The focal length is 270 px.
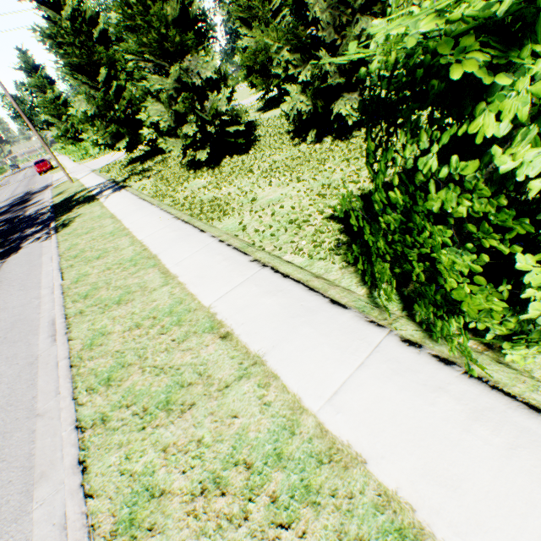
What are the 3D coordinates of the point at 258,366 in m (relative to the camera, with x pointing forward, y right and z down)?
(2.97, -0.13, 1.05)

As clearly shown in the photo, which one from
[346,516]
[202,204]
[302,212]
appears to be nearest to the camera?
[346,516]

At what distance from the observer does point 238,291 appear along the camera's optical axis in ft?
13.5

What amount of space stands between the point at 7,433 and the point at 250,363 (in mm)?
3233

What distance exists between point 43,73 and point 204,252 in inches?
1731

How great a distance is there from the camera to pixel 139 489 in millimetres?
2332

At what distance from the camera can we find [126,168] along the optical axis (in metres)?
18.1

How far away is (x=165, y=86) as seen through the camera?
9.44 m

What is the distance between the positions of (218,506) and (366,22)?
9.83m

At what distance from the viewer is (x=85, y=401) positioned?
3.27m

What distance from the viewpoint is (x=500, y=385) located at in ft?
7.17

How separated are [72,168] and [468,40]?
37.6 m

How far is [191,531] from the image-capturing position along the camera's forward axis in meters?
2.01

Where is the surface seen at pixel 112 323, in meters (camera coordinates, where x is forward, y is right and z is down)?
(4.39, -2.56, 0.86)

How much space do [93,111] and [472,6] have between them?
19.5 meters

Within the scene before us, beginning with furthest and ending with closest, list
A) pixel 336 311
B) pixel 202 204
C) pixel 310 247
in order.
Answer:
pixel 202 204
pixel 310 247
pixel 336 311

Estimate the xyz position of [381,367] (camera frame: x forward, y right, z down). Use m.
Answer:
(2.58, 1.06, 0.92)

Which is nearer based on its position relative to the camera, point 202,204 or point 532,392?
point 532,392

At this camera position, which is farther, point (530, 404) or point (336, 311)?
point (336, 311)

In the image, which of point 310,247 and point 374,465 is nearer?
point 374,465

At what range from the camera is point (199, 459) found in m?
2.39

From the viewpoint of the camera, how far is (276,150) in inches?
419

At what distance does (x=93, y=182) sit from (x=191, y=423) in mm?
19205
